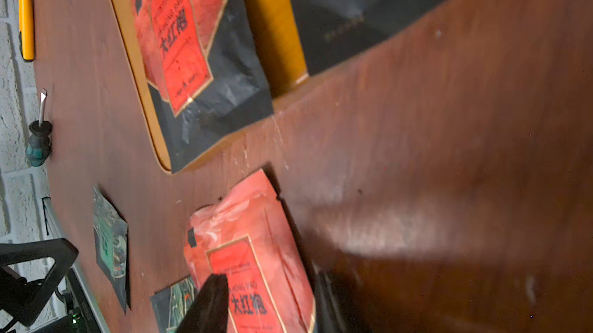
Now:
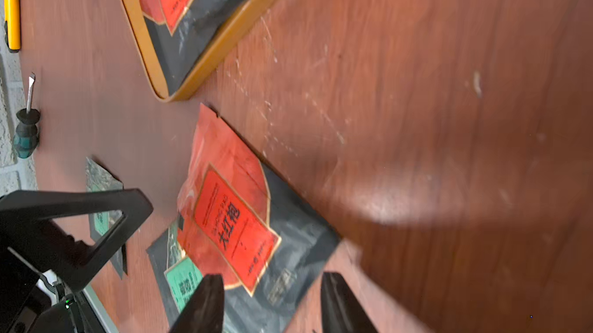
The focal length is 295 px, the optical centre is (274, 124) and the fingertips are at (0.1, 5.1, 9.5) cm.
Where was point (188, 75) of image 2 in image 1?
[192, 160]
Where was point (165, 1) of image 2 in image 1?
[169, 81]
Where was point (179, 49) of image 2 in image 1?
[183, 132]
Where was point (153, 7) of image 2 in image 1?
[157, 79]
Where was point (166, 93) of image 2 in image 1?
[170, 166]
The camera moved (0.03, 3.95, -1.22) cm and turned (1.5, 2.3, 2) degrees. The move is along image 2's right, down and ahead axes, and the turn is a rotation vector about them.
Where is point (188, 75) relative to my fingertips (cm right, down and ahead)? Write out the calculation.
Same point in image 1: (192, 160)
Lens distortion: small
Without the rotation = (192, 160) rotated by (-1.5, -2.3, -2) degrees = (180, 171)
Parallax in y = 171 - 75 = 96 px
Pixels from centre = 171 - 124 = 47 px
Depth = (focal length * move down - pixels from centre * move ahead) / parallax = (295 * 3.95 - 47 * (-1.22)) / 96 = (1165.25 - (-57.34)) / 96 = 1222.59 / 96 = 12.7 cm
Right of the camera = (x - centre x) * depth / focal length = (188 - 274) * 12.7 / 295 = -3.7 cm
Down from the camera = (y - centre y) * depth / focal length = (75 - 124) * 12.7 / 295 = -2.1 cm
Offset = (right, down, depth) - fingertips = (-3.7, -2.1, 12.7) - (0.1, 5.1, 9.5) = (-3.8, -7.2, 3.2) cm
Between the fingers? no
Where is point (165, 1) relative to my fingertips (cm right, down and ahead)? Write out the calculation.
Same point in image 1: (169, 81)
Lens distortion: small
Without the rotation = (169, 81) rotated by (-1.5, -2.3, -2) degrees = (155, 92)
Parallax in y = 92 - 1 = 91 px
Pixels from centre = 92 - 124 = -32 px
Depth = (focal length * move down - pixels from centre * move ahead) / parallax = (295 * 3.95 - (-32) * (-1.22)) / 91 = (1165.25 - 39.04) / 91 = 1126.21 / 91 = 12.4 cm
Right of the camera ≈ -4.6 cm
Down from the camera ≈ -4.9 cm
Offset = (right, down, depth) - fingertips = (-4.6, -4.9, 12.4) - (0.1, 5.1, 9.5) = (-4.7, -10.0, 2.9) cm
Between the fingers? no
